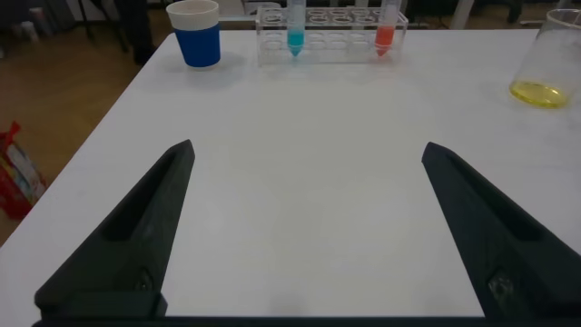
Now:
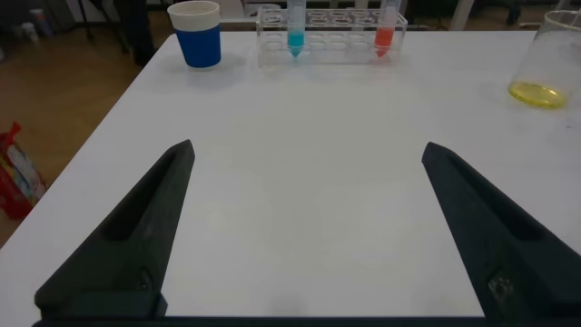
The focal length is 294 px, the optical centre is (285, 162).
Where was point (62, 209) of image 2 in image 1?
[61, 209]
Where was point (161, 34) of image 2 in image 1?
[160, 33]
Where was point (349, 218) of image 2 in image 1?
[349, 218]
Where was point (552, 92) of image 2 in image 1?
[554, 91]
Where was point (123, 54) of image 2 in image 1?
[122, 52]
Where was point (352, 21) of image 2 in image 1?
[353, 20]
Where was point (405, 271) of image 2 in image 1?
[405, 271]
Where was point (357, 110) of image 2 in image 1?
[357, 109]
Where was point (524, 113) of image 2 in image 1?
[525, 112]
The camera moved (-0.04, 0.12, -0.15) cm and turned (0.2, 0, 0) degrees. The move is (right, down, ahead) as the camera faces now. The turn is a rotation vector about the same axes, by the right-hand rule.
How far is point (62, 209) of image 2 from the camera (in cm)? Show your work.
Same point in image 1: (61, 209)
Lens distortion: small
Without the rotation = (61, 209) rotated by (-0.2, 0, 0) degrees = (61, 210)
Disparity in x = 61 − 62 = -1 px, too small to triangulate
Depth ≈ 28.3 cm
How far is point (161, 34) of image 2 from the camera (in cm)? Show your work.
Same point in image 1: (160, 33)
Lens distortion: small
Without the rotation = (160, 33) rotated by (-0.2, 0, 0) degrees = (160, 34)
Disparity in x = 160 − 161 = -1 px, too small to triangulate
Depth ≈ 259.4 cm
